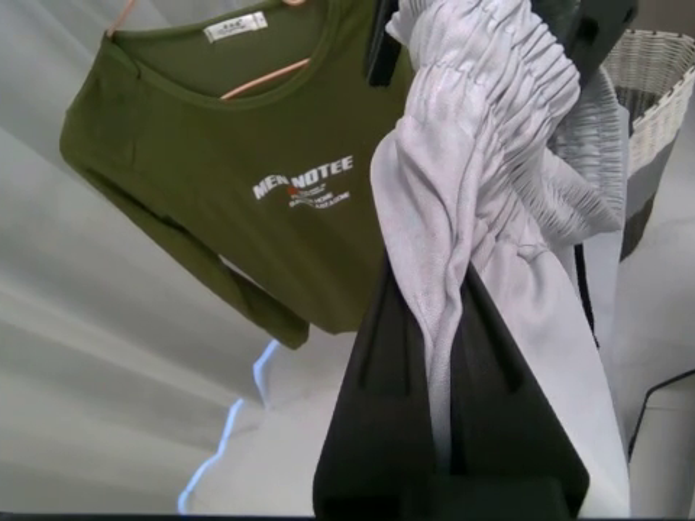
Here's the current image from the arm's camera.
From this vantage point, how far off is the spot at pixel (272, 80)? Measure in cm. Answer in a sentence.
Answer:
The depth is 51.8 cm.
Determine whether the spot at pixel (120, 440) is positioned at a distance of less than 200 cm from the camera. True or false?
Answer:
true
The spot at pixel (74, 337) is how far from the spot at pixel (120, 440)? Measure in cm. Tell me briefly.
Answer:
Best guess: 30.9 cm.
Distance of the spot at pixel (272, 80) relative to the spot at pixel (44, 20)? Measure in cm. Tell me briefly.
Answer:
About 63.3 cm.
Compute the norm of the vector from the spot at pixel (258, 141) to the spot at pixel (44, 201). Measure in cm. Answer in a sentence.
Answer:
I get 62.0 cm.
